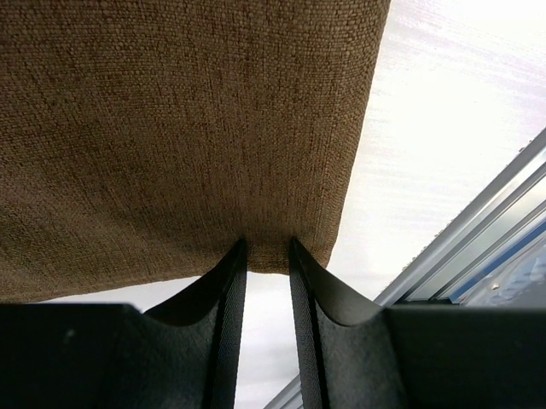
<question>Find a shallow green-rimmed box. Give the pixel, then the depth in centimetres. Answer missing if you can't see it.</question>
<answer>missing</answer>
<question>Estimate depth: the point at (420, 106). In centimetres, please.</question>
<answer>11.7</answer>
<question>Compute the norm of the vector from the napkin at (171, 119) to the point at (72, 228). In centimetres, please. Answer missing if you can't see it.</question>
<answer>5.8</answer>
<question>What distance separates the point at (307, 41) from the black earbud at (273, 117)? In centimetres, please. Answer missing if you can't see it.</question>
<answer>missing</answer>
